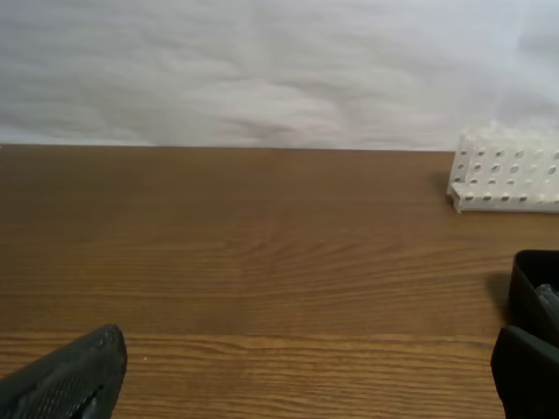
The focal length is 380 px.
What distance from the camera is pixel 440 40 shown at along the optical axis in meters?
0.526

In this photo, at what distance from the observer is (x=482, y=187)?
43.7 cm

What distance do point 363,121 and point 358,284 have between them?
33.2 centimetres

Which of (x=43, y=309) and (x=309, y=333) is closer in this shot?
(x=309, y=333)

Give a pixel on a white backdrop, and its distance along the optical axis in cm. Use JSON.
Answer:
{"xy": [291, 70], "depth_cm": 56.6}

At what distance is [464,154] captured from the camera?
431mm

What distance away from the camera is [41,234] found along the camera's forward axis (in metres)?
0.443

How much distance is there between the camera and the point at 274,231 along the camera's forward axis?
0.434m

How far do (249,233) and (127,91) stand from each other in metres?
0.344

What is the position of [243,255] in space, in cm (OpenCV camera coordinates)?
(-3.6, 4.8, 39.8)

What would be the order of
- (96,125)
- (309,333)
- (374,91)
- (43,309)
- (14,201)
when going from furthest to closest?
(96,125), (374,91), (14,201), (43,309), (309,333)

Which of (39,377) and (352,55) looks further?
(352,55)

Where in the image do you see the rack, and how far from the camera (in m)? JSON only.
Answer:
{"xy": [536, 176], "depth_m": 0.424}

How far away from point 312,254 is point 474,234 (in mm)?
188

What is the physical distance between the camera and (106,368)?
0.094m

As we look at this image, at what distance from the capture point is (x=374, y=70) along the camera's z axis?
0.556 meters

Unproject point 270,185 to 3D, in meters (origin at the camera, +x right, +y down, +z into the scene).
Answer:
(-0.011, -0.033, 0.527)

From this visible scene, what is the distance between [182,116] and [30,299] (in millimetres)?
359

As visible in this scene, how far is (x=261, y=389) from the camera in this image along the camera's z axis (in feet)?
0.875
